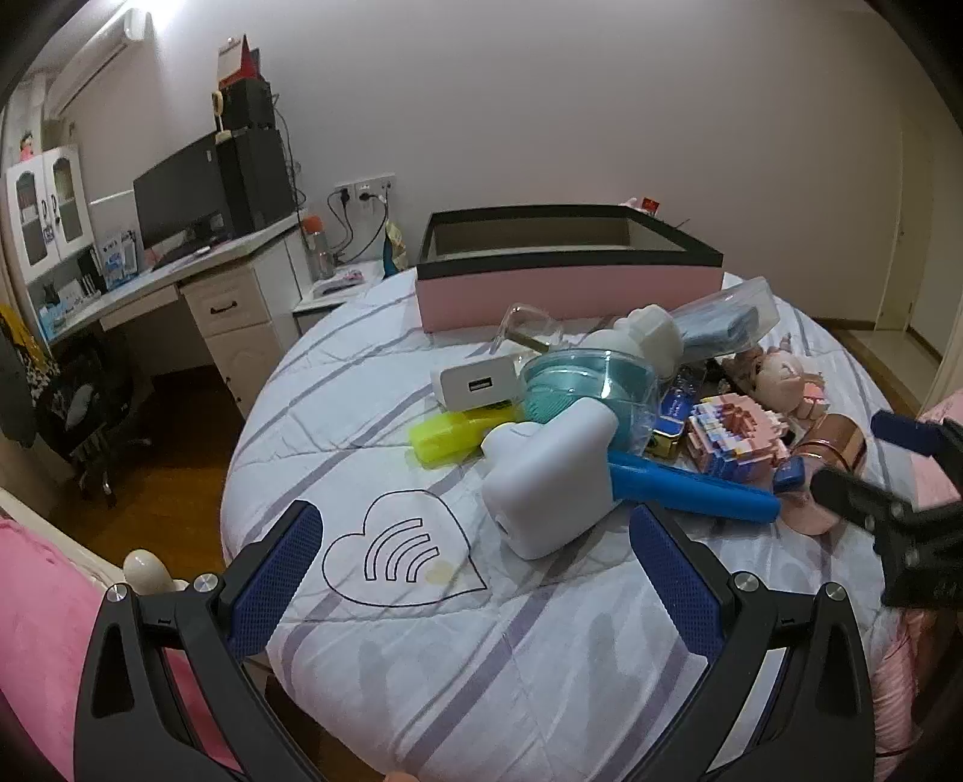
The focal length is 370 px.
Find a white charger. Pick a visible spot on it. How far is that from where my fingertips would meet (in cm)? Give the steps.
Where the fingertips would meet: at (471, 492), depth ≈ 13.1 cm
White charger: at (486, 381), depth ≈ 18.8 cm
Forward = object depth - fingertip depth = 18.8 - 13.1 = 5.7 cm
Right of the fingertips ≈ 0.8 cm
Down from the fingertips ≈ -4.2 cm
Total distance = √(forward² + right² + down²) = √(5.7² + 0.8² + (-4.2)²) = 7.1 cm
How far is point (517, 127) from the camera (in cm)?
109.2
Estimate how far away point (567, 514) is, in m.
0.13
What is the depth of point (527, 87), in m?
0.99
